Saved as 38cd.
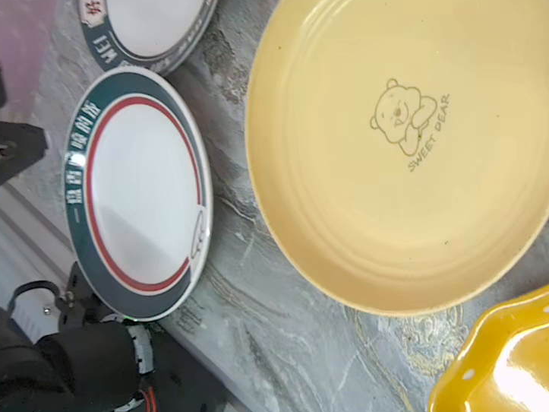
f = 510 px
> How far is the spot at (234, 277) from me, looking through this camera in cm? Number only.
38.6
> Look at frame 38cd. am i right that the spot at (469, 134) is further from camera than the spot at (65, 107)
no
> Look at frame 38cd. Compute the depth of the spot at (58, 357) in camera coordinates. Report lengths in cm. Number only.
40.1
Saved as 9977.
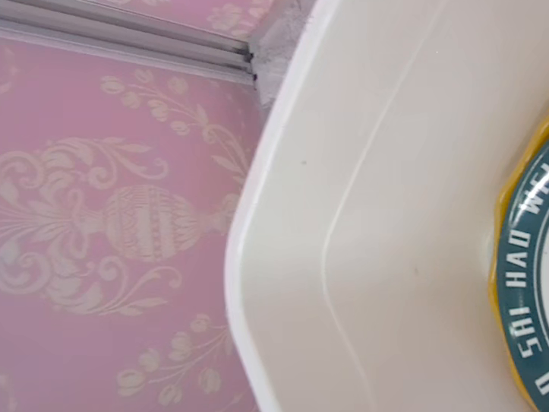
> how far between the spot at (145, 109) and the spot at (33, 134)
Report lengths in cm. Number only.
11.5
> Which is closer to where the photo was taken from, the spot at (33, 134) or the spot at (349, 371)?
spot at (349, 371)
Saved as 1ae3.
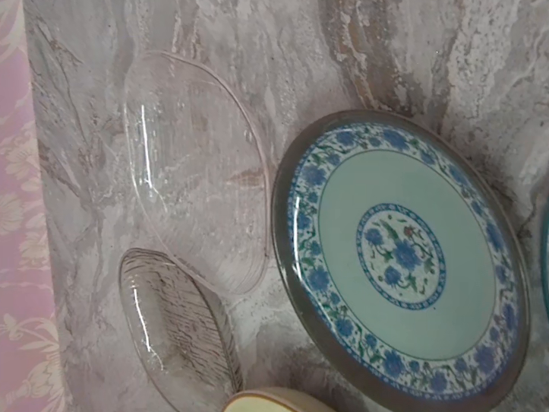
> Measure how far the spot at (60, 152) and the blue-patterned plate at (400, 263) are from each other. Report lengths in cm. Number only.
39.1
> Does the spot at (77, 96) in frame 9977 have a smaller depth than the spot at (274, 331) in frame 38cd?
no
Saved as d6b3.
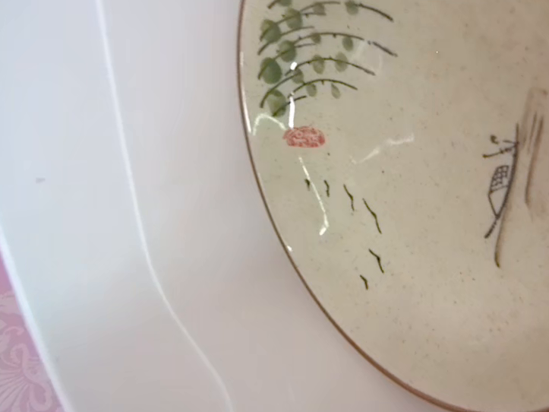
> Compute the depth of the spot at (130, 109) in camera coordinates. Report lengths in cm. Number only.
21.9
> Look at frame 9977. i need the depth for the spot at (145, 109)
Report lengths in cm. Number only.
62.5
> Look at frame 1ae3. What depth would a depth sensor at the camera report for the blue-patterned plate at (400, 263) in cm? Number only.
25.4
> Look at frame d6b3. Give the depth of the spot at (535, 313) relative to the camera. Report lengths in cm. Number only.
15.5
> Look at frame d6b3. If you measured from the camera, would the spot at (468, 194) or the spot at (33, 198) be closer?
spot at (468, 194)
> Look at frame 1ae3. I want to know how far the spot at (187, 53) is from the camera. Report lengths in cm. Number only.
33.9
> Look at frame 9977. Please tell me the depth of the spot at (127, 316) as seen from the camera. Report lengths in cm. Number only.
54.4
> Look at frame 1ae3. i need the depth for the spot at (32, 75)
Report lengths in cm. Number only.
52.5
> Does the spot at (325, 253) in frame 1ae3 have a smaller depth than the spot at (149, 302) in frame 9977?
yes
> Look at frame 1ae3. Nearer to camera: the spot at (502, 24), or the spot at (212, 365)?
spot at (502, 24)
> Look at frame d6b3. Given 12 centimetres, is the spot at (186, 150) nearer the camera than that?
no
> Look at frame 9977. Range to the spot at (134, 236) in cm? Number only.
57.2
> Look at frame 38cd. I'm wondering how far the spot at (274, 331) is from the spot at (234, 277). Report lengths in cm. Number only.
4.9
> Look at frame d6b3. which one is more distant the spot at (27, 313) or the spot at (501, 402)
spot at (27, 313)
